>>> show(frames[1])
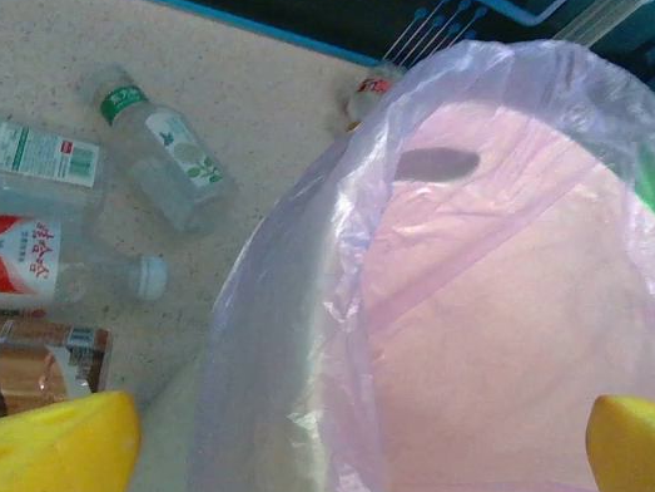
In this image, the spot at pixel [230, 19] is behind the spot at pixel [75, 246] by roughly 27 cm.
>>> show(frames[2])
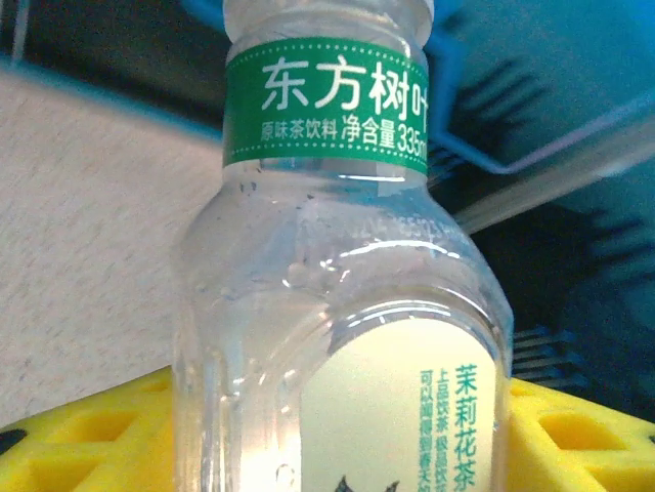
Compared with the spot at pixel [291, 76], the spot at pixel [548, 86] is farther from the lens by 46 cm.
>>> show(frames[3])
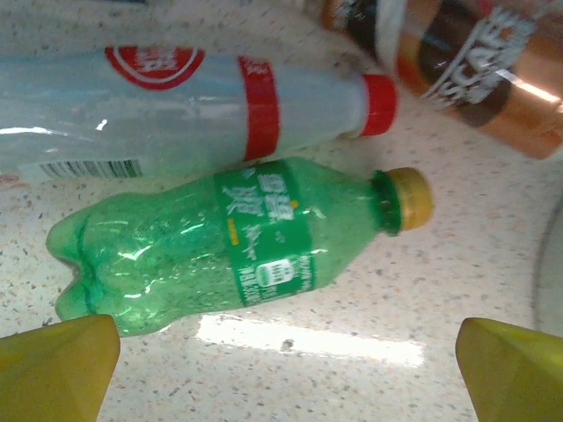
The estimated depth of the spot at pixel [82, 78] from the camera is 12 cm.
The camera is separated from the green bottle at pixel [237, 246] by 13 cm.
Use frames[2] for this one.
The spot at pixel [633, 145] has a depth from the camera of 64 cm.
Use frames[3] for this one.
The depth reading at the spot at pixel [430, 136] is 20 cm.
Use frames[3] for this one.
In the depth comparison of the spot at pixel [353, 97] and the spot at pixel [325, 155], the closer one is the spot at pixel [353, 97].
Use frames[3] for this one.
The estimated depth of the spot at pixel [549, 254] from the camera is 22 cm.
